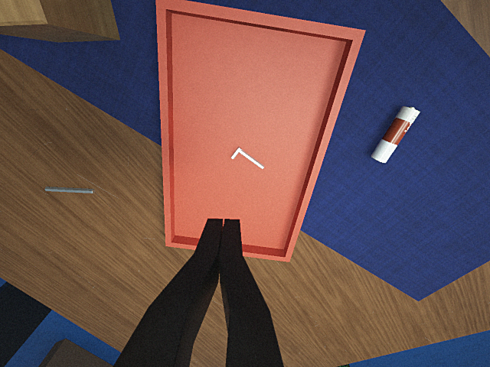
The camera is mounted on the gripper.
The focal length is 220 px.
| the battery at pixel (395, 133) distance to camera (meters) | 0.194 |
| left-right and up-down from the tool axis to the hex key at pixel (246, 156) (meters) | 0.013 to the right, then 0.005 up |
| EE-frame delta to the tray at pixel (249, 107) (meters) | 0.015 to the right, then 0.051 up, then 0.112 forward |
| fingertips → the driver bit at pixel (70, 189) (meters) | 0.225 |
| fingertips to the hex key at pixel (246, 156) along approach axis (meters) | 0.109 |
